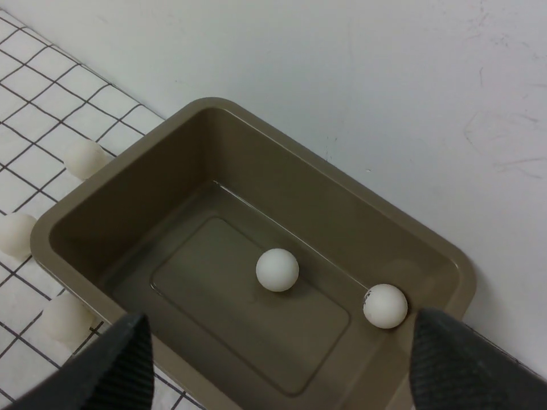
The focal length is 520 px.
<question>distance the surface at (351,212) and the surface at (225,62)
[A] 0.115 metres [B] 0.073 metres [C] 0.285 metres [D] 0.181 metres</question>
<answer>[D]</answer>
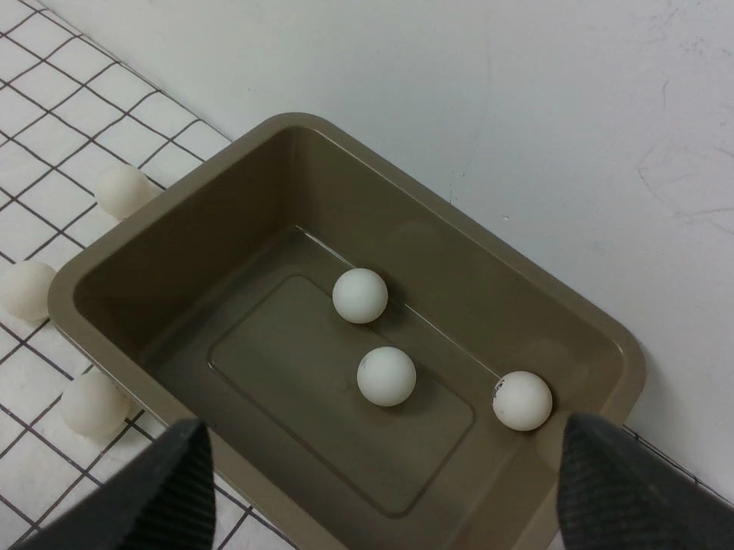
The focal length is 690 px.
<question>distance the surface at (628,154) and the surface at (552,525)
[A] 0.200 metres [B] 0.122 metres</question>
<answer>[A]</answer>
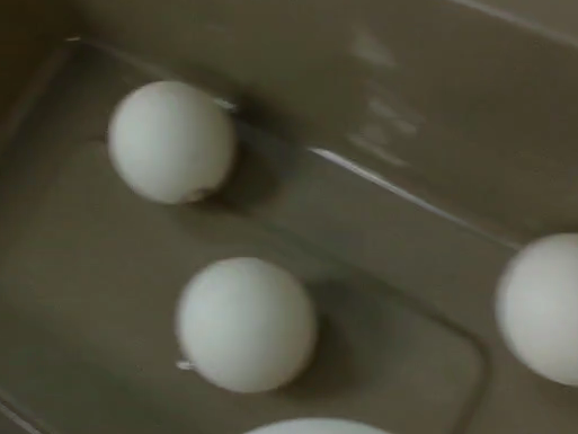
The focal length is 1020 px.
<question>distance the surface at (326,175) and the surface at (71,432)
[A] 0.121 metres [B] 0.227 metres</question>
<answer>[A]</answer>
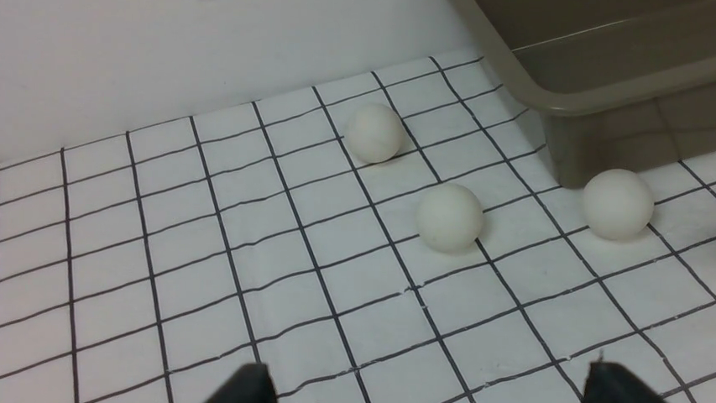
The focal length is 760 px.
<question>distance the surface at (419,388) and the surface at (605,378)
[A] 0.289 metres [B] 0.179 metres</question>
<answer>[A]</answer>
